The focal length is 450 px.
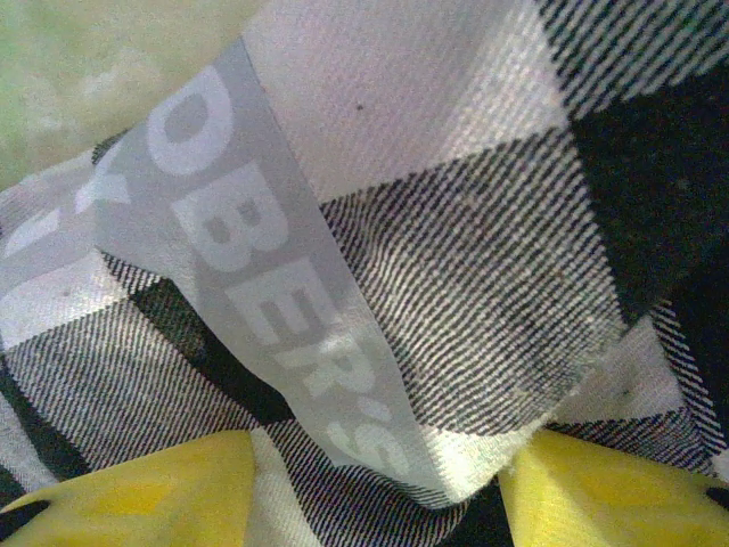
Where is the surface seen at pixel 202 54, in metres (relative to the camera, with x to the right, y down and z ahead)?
(-0.038, -0.051, 0.102)

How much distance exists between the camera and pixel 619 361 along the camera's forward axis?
0.077 m

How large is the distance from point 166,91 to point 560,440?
116mm

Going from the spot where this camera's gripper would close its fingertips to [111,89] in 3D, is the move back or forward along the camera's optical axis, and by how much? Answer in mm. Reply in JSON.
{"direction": "forward", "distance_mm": 22}

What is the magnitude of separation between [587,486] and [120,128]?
0.132 metres

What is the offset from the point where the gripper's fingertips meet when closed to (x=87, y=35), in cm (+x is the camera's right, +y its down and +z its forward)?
(-7.4, -9.8, 2.0)

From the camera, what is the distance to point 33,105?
12.7 cm

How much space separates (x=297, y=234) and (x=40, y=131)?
11.4cm

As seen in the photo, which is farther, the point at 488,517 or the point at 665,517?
the point at 488,517

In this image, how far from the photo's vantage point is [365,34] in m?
0.051

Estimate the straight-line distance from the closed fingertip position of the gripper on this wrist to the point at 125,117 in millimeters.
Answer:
104

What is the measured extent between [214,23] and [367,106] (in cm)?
6.7

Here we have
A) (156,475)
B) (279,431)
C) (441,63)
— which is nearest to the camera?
(441,63)

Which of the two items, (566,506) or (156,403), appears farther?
(156,403)

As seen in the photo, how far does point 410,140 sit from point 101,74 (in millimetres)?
104

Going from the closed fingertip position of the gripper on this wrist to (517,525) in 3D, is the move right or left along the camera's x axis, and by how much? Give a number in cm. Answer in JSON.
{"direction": "right", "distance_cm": 2.6}

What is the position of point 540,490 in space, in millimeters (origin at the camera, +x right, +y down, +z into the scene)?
(28, 35, 71)

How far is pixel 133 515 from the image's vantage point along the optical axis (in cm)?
6.0

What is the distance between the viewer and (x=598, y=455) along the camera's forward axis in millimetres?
74

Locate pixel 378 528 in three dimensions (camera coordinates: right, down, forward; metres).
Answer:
(0.002, 0.052, 0.090)

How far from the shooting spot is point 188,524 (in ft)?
0.206

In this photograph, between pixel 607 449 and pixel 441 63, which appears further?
pixel 607 449

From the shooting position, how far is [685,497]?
0.201 ft

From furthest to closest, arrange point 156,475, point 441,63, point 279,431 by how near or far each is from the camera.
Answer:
1. point 279,431
2. point 156,475
3. point 441,63

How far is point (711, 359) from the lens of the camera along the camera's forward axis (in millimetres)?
71

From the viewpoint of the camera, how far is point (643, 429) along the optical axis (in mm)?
77

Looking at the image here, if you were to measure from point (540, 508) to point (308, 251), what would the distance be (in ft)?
0.184
